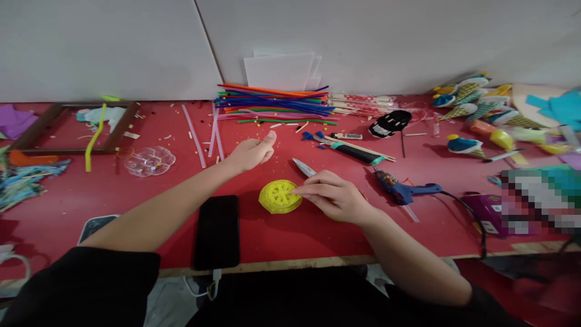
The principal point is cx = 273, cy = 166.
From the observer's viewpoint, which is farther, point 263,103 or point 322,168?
point 263,103

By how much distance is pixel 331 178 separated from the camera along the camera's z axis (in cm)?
21.8

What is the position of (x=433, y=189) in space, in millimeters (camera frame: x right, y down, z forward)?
(350, 67, 311)

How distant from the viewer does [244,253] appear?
261 millimetres

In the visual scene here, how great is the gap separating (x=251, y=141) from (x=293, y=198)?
0.150 meters

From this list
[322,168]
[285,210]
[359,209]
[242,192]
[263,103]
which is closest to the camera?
[359,209]

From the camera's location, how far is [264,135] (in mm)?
394

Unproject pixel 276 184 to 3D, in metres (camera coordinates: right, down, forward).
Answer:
(0.006, 0.040, 0.233)

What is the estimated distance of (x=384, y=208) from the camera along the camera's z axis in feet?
1.023

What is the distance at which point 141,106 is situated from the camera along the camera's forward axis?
0.440m

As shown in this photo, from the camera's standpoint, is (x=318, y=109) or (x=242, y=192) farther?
(x=318, y=109)

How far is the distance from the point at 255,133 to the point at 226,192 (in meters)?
0.222

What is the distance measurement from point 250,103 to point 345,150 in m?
0.313

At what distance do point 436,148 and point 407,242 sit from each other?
1.254 feet

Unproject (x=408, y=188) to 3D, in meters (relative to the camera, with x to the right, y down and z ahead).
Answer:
(0.291, 0.064, 0.306)

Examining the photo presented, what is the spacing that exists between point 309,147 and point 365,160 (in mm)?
147

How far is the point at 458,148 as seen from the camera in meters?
0.380

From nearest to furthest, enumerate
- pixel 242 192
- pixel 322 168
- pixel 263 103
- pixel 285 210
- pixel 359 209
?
pixel 359 209 → pixel 285 210 → pixel 242 192 → pixel 322 168 → pixel 263 103

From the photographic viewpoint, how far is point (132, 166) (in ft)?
1.109

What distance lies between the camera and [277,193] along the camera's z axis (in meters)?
0.227

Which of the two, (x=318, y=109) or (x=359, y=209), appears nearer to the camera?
(x=359, y=209)

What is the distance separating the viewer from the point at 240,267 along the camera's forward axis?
253 millimetres

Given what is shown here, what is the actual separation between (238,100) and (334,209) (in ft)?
1.404
